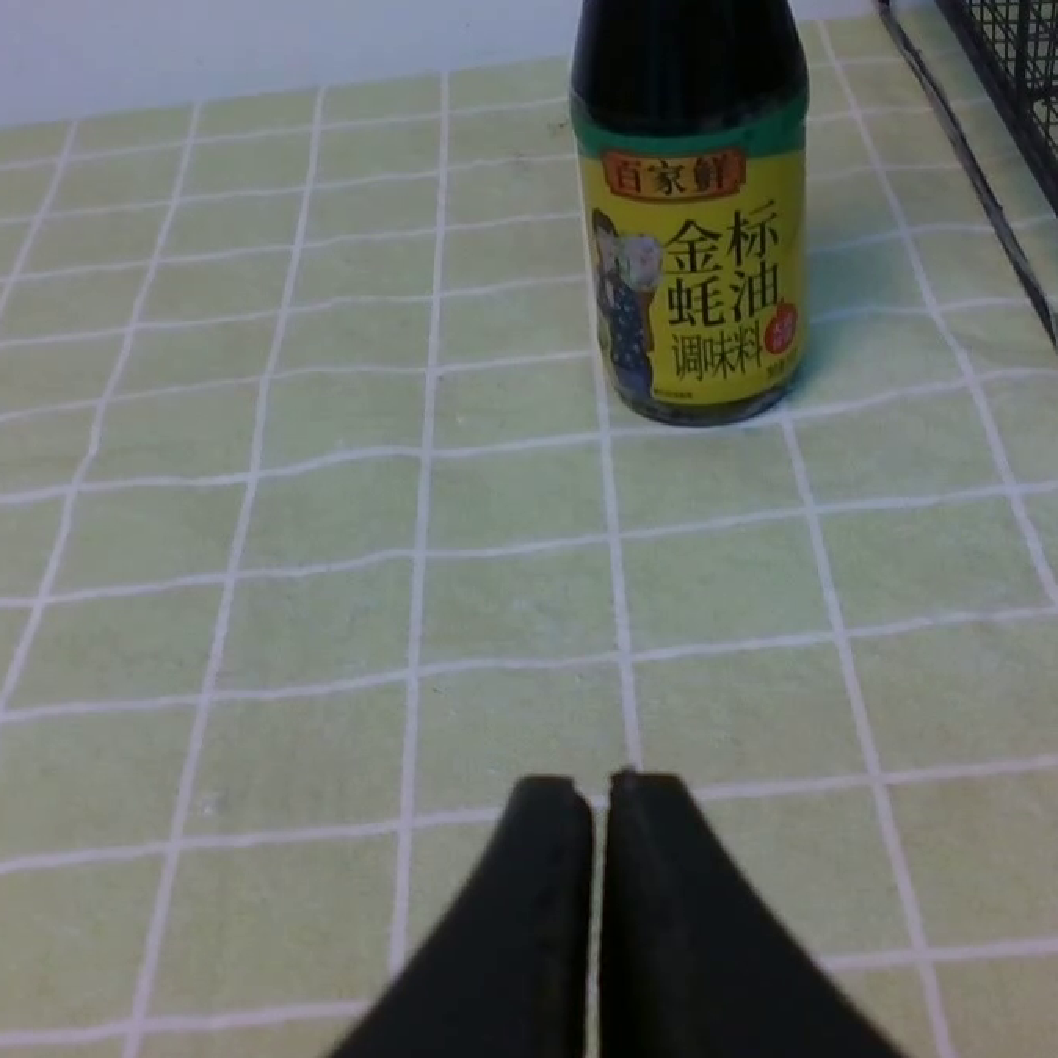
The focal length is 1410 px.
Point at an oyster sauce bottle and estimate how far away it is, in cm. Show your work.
Pixel: (698, 257)
Edge pixels: (582, 185), (804, 185)
Size in the image = 804 − 582 = 222 px
True size ≈ 5.3 cm
Distance = focal length × true size ÷ size in the image = 1410 × 5.3 ÷ 222 = 33.7 cm
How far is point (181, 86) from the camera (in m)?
0.552
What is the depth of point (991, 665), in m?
0.301
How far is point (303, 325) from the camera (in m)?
0.430
